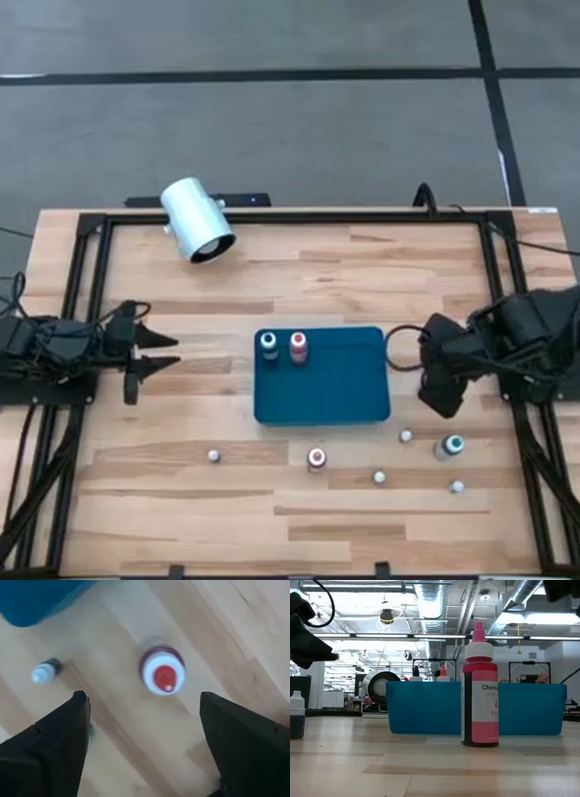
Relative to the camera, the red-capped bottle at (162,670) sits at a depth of 17 cm.
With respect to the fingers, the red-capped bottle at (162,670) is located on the right.
